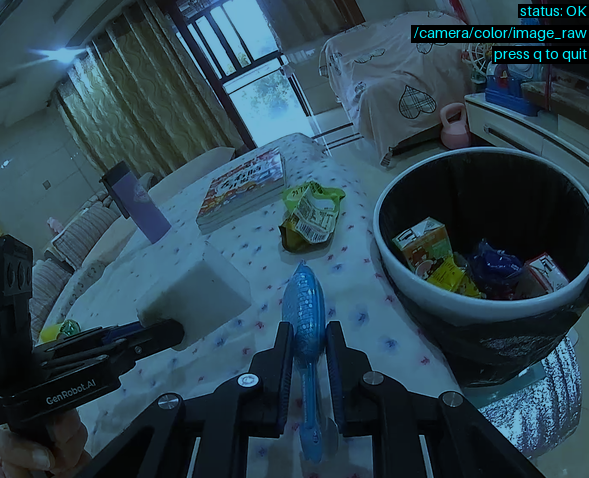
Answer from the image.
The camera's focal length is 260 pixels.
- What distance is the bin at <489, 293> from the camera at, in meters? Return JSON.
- {"value_m": 0.18}
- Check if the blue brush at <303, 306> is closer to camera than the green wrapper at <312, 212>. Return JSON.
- {"value": true}
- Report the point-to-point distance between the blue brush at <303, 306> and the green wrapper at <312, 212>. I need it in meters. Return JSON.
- {"value_m": 0.17}
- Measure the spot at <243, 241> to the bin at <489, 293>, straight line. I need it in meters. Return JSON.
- {"value_m": 0.29}
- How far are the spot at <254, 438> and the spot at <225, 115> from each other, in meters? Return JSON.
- {"value_m": 2.38}
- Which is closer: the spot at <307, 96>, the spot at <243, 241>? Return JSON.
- {"value": "spot at <243, 241>"}
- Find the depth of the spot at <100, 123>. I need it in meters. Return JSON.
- {"value_m": 1.95}
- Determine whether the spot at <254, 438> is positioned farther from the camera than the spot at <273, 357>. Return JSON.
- {"value": true}
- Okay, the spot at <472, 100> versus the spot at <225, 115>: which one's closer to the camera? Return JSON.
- {"value": "spot at <472, 100>"}
